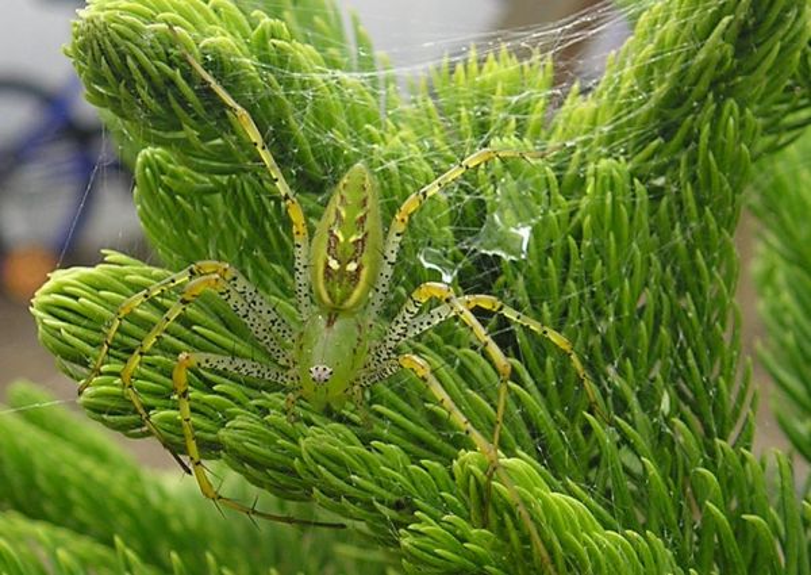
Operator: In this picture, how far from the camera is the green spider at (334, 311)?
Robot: Looks like 0.163 m.
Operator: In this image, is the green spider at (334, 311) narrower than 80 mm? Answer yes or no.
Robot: yes
